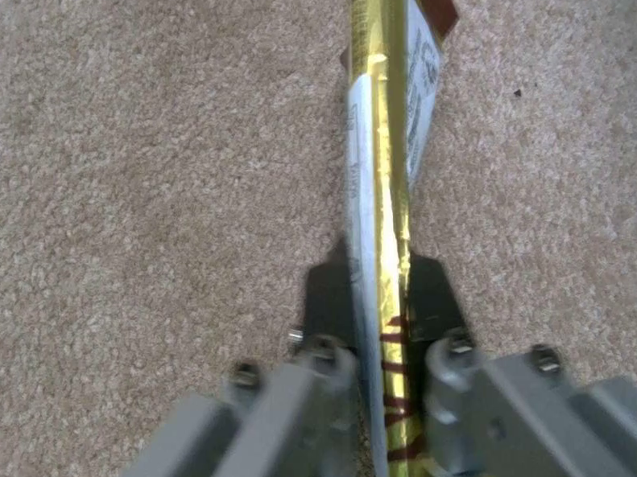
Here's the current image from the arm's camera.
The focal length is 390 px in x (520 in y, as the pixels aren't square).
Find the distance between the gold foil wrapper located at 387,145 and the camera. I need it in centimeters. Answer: The depth is 11.2 centimeters.
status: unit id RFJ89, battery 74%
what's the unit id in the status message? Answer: the unit id is RFJ89.
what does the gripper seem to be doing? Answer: picking up a wrapper
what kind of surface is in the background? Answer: beige carpet
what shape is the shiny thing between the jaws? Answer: it's long and narrow, like a flattened strip.
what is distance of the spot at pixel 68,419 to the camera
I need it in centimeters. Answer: I'd estimate 12.9 centimeters.
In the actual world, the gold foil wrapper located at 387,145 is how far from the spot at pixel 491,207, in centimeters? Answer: That's roughly 5.4 centimeters.
